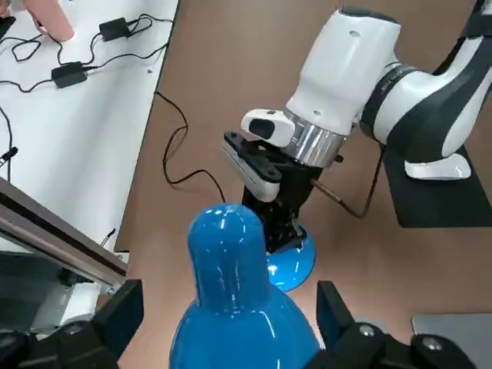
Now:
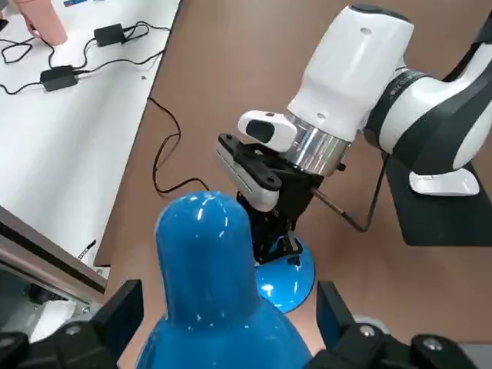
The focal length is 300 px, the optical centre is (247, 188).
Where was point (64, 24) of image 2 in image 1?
[70, 20]
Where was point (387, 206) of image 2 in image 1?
[384, 192]
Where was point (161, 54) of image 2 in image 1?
[165, 48]
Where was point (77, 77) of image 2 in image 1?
[86, 73]
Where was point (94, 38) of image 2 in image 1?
[100, 32]
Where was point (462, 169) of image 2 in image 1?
[455, 154]
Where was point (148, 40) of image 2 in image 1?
[152, 33]
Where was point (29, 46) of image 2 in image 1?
[38, 43]
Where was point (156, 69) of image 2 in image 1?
[161, 63]
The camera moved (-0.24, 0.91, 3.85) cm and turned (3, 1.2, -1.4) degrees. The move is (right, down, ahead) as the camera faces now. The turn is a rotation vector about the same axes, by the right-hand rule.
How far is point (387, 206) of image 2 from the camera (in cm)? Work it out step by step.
Match in image 1: (384, 192)
Lens distortion: small
Corrected for the turn = (384, 192) rotated by (-3, -1.2, 1.4) degrees = (376, 211)
Parallax in x = 376 - 387 = -11 px
Pixels from centre = 376 - 247 = 129 px
Depth = (focal length * move right - pixels from centre * move ahead) / parallax = (300 * (-0.24) - 129 * 3.85) / (-11) = (-72 - 496.65) / (-11) = -568.65 / (-11) = 51.7 cm
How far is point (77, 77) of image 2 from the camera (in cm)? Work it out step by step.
Match in image 1: (86, 73)
Lens distortion: small
Corrected for the turn = (86, 73) rotated by (-3, -1.2, 1.4) degrees = (84, 86)
Parallax in y = 86 - 77 = 9 px, too small to triangulate
Depth: about 84.3 cm
